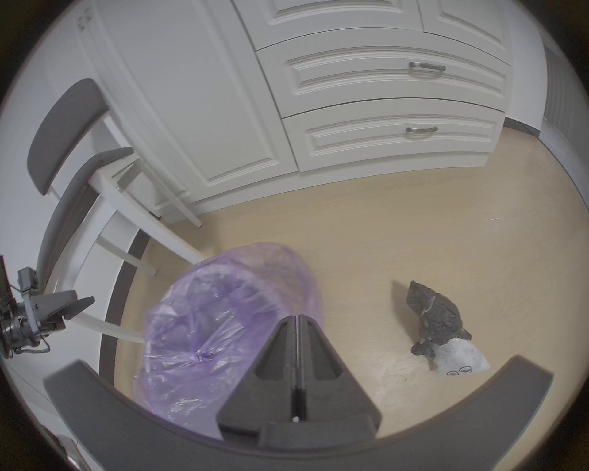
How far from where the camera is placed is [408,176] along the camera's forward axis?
0.47m

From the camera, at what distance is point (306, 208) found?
1.721 ft

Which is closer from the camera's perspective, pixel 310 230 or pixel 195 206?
pixel 310 230

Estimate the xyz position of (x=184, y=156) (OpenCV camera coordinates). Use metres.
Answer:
(-0.371, -0.269, 0.439)

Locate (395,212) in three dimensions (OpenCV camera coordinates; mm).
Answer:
(294, -67, 413)

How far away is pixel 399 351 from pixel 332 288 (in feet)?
0.67

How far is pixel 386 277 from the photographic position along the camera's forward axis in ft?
1.08

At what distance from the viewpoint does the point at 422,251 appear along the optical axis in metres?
0.33

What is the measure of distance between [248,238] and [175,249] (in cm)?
26.5

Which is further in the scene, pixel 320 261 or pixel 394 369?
pixel 320 261

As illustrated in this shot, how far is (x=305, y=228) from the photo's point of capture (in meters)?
0.48

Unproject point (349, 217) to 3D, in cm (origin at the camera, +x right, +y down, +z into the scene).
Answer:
(16.3, -5.3, 45.3)

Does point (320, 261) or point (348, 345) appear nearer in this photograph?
point (348, 345)

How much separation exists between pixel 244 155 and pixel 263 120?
129 mm

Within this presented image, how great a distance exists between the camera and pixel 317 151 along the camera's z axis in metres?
0.44

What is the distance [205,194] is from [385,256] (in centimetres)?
67.0

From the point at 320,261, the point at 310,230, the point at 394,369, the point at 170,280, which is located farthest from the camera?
the point at 170,280

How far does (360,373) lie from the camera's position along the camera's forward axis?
24.0 cm

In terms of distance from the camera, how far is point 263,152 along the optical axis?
449 millimetres

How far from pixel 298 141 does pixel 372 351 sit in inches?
21.54

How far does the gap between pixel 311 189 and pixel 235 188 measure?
295mm

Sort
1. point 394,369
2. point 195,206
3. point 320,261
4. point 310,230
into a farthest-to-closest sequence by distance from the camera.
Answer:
point 195,206, point 310,230, point 320,261, point 394,369

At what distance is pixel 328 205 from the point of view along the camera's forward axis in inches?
19.88
